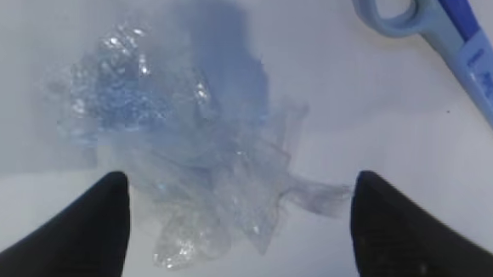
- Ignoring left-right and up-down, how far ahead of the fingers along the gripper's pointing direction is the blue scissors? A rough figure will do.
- 63 mm
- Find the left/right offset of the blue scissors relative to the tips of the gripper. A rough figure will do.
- Right 77 mm
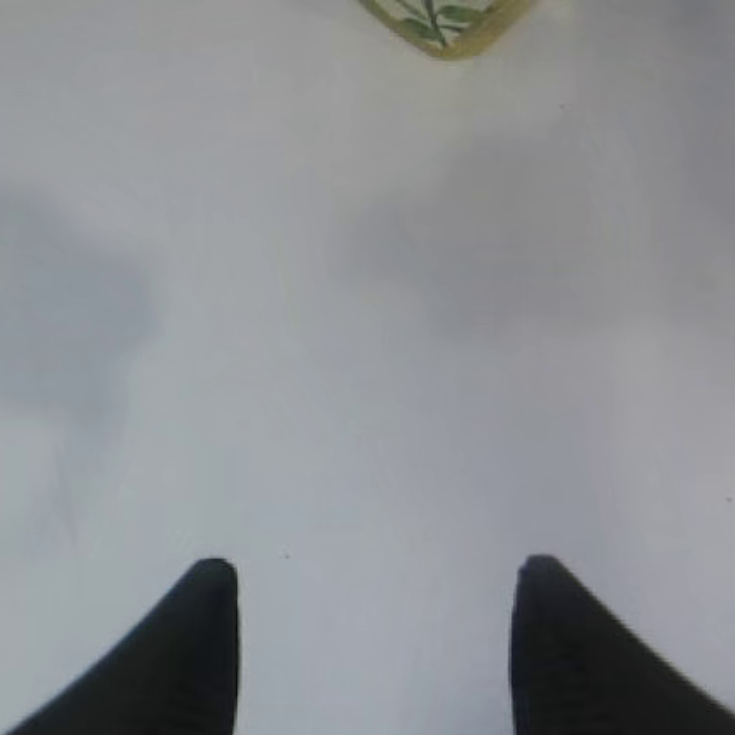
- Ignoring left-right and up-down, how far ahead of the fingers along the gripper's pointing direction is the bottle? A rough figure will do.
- 157 mm
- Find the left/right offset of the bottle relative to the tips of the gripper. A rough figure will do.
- Right 19 mm
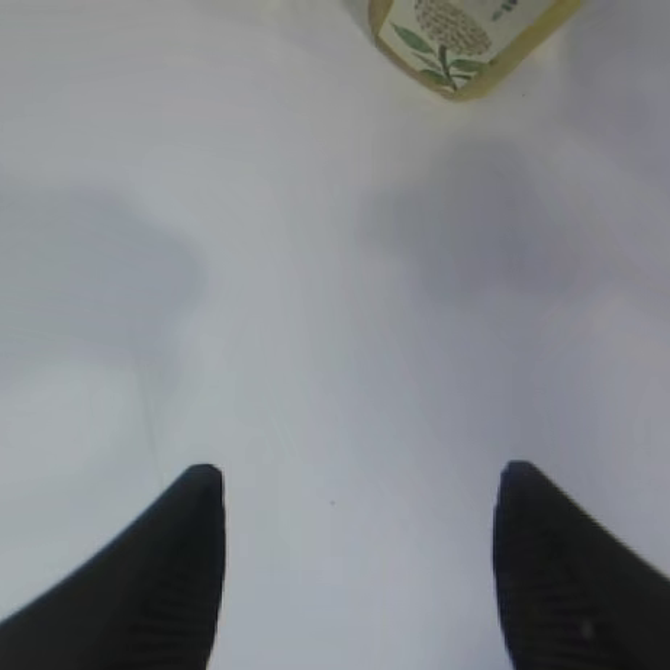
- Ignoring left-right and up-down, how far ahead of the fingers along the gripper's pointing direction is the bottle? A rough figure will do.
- 133 mm
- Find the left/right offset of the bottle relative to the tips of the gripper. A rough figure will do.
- Right 30 mm
